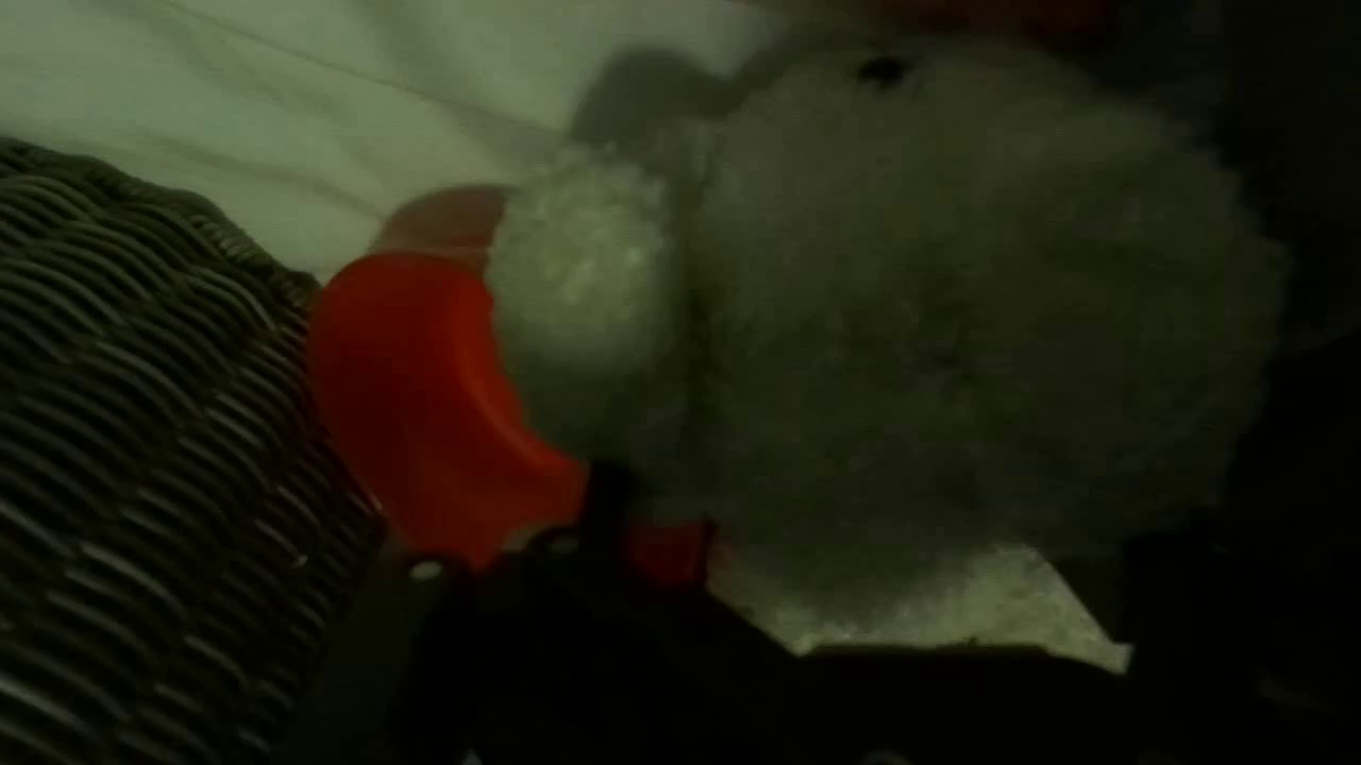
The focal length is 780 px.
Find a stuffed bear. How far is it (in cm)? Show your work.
Pixel: (956, 308)
Endpoints: (504, 367), (1285, 254)
Apparent span = √((1285 - 504)² + (367 - 254)²) = 789 px
True span ≈ 10.7 cm
Distance = focal length × true span / apparent span = 780 × 10.7 / 789 = 10.6 cm
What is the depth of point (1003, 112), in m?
0.103
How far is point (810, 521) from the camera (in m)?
0.134
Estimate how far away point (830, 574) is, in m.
0.149
